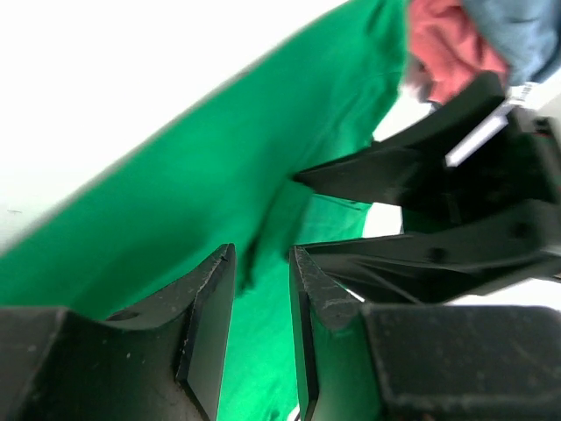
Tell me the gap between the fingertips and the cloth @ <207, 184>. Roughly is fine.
around 38 mm

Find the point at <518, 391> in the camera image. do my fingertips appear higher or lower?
higher

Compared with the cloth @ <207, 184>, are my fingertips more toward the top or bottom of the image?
bottom

